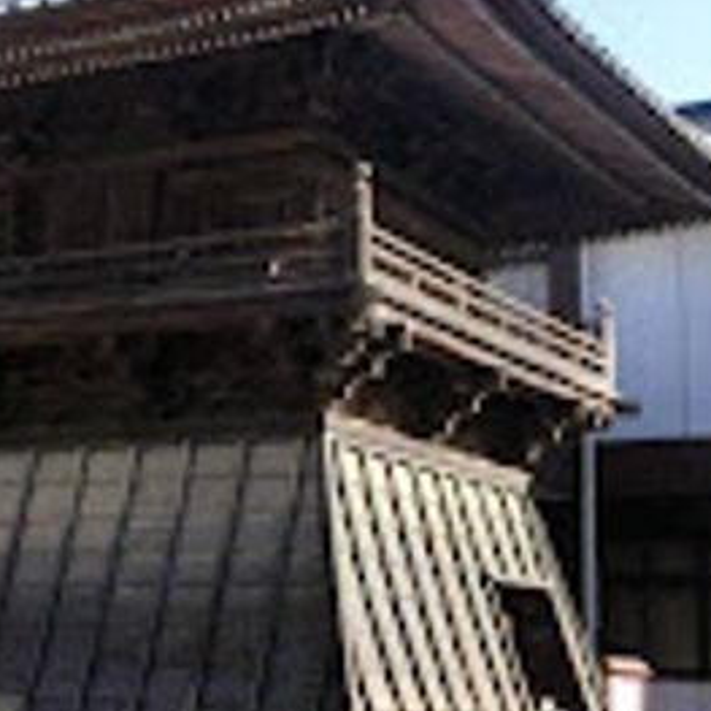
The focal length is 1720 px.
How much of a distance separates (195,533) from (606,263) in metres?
10.1

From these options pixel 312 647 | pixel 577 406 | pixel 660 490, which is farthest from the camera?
pixel 660 490

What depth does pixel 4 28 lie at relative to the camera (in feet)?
41.7

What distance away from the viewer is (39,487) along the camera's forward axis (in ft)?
45.8

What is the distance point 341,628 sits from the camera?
12192 millimetres

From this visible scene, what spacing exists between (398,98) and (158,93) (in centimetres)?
194

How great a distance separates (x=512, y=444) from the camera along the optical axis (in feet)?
54.4

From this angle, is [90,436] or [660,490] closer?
[90,436]

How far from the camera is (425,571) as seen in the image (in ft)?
45.5

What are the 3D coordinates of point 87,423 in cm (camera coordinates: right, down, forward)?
(-219, 55, 1394)

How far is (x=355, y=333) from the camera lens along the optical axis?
12075 millimetres

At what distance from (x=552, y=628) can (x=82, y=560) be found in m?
4.91

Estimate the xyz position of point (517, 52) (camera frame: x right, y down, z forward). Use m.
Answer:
(1.22, -2.28, 13.05)

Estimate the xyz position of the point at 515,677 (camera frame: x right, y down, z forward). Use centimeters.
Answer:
(133, 269, 1460)

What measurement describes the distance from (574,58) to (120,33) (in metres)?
3.51

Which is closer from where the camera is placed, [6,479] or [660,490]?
[6,479]

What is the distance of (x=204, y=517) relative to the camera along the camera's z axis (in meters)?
13.2

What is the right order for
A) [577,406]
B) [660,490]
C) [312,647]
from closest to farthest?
[312,647], [577,406], [660,490]

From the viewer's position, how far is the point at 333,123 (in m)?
13.5

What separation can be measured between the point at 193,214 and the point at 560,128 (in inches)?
134

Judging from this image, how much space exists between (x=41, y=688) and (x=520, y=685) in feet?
13.4

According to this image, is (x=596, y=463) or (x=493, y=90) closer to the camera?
(x=493, y=90)

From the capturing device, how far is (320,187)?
43.9ft
